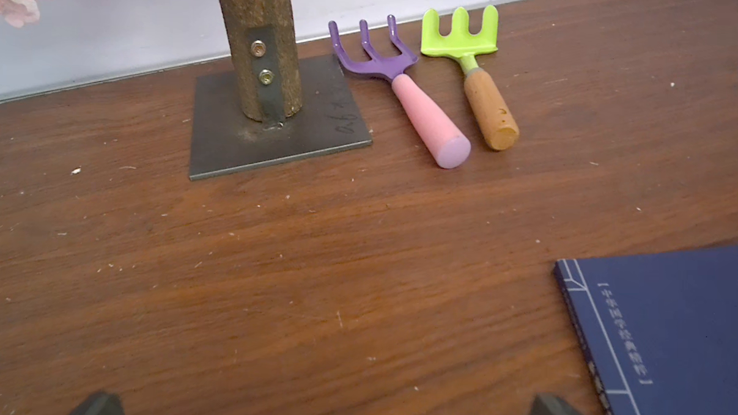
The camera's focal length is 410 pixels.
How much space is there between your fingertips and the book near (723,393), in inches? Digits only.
7.9
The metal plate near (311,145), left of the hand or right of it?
left
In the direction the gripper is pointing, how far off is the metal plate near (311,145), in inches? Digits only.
8.9
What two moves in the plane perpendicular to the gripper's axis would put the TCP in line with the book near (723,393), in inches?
right: 6.9, down: 3.1
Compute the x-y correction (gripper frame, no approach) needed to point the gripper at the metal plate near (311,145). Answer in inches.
left: 0.4, down: 1.9
